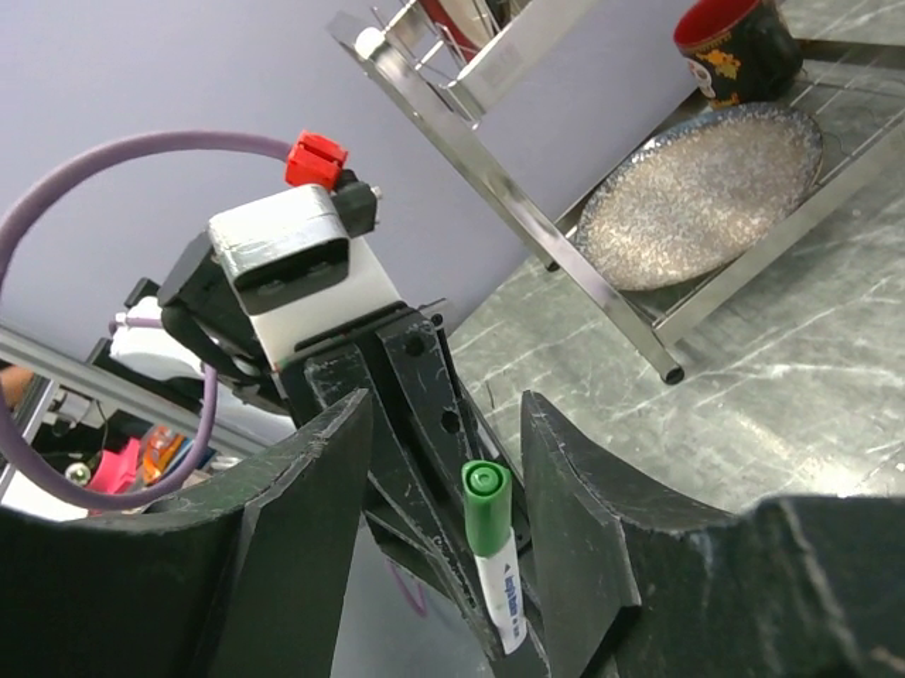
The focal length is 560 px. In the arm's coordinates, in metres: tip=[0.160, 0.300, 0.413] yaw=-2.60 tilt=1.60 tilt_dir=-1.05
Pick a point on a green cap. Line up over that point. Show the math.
Green cap: at (488, 513)
Spot straight below the gripper: (817, 665)
Gap right in the picture ≈ 0.003 m
Gap up in the picture ≈ -0.025 m (as if seen from straight overhead; perspective puts the point's pixel above the landing spot)
Picture right, in the arm's axes = (cos(yaw), sin(yaw)) = (cos(-2.60), sin(-2.60)) = (-0.857, -0.516)
Picture up, in the arm's axes = (-sin(yaw), cos(yaw)) = (0.516, -0.857)
Move = gap right × picture right + gap up × picture up = 0.003 × (-0.857, -0.516) + (-0.025) × (0.516, -0.857) = (-0.015, 0.020) m
New position = tip + move = (0.160, 0.300) + (-0.015, 0.020) = (0.145, 0.320) m
Distance to move = √((-0.015)² + 0.020²) = 0.025 m
Lined up already (within 0.02 m)? 0.025 ≥ 0.02, so no
